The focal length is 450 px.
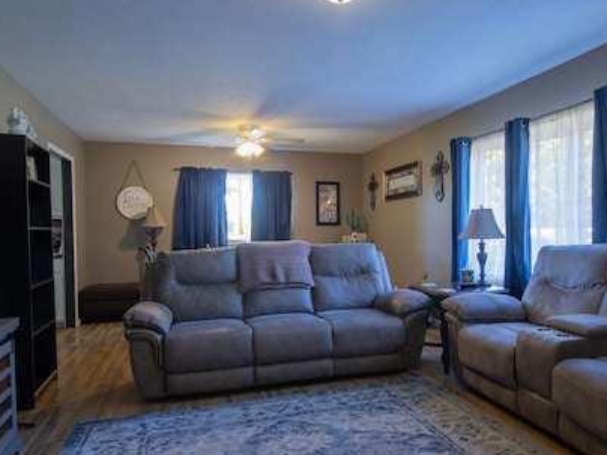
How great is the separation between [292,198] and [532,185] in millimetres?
3933

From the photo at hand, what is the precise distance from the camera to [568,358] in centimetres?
224

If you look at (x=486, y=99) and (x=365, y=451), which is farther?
(x=486, y=99)

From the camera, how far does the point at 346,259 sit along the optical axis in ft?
13.5

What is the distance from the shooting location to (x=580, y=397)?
2002 millimetres

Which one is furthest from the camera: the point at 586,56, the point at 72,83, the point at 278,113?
the point at 278,113

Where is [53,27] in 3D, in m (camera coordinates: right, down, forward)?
(-1.53, -1.23, 2.98)

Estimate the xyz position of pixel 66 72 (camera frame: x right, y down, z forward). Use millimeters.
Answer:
(-1853, -1217, 3793)

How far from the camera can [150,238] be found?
261 inches

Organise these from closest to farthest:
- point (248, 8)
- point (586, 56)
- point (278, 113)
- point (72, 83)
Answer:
point (248, 8) < point (586, 56) < point (72, 83) < point (278, 113)

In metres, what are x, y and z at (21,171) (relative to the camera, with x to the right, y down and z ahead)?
(-1.78, -0.35, 3.06)

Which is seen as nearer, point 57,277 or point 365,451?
point 365,451

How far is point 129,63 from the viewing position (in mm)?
3582

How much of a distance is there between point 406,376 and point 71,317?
418 centimetres

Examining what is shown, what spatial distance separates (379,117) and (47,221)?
3441mm

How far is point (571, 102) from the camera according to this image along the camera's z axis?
3.36 meters

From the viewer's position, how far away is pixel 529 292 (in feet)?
10.6

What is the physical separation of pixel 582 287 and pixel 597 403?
113 centimetres

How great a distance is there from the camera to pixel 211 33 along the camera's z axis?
3037mm

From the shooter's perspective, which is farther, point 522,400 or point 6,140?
point 6,140

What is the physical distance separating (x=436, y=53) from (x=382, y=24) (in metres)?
0.66

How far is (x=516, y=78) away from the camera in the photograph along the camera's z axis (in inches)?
151

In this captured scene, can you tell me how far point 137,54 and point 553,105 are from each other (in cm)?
320
